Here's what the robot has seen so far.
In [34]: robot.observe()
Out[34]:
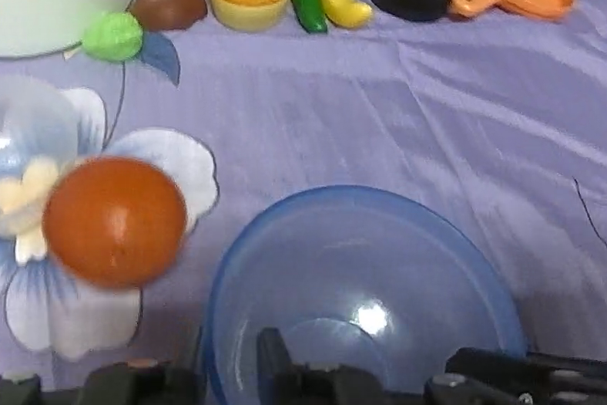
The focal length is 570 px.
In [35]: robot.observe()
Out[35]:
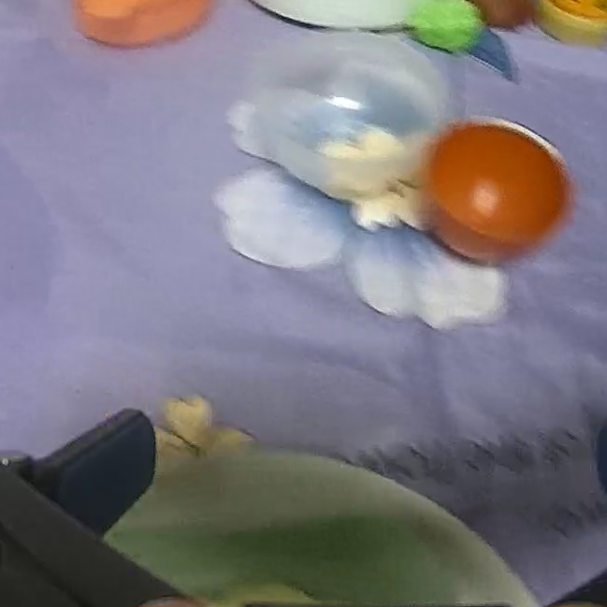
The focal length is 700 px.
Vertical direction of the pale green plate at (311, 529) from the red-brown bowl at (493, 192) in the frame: down
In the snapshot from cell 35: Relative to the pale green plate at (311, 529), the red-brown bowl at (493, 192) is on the right in the image.
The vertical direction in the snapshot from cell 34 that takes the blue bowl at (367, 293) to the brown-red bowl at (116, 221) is up.
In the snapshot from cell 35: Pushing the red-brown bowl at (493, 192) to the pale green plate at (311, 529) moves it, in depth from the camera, closer
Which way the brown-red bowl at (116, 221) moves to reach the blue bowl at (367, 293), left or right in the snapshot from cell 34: right.
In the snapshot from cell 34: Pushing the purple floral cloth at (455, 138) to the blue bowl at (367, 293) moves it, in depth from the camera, closer
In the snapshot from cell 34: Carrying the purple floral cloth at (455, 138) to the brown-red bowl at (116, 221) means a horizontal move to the left in the frame.
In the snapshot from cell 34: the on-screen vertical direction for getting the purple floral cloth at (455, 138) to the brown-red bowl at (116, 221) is down
